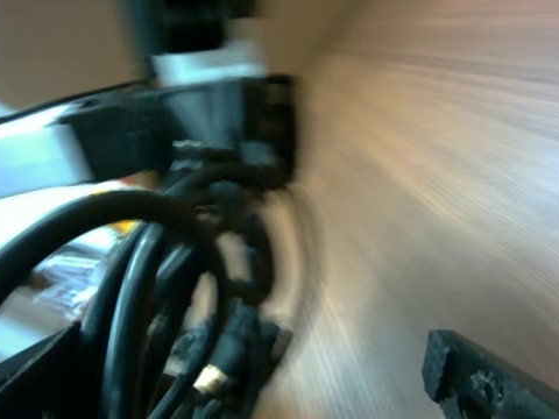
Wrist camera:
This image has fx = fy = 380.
What's the camera's distance to the point at x=190, y=21?

The depth is 0.193 m.

Find the distance between the point at x=325, y=155 and the camera.

Depth: 0.585 m.

distance camera the point at x=281, y=226

0.590 m or so.

Okay, the point at x=103, y=42 versus the point at x=324, y=306: which one's closer to the camera?

It looks like the point at x=324, y=306 is nearer.

What's the camera's distance to the point at x=355, y=289?

The point at x=355, y=289 sits about 0.400 m away.

What distance separates the point at x=347, y=272 from the camera?

The point at x=347, y=272 sits about 0.421 m away.

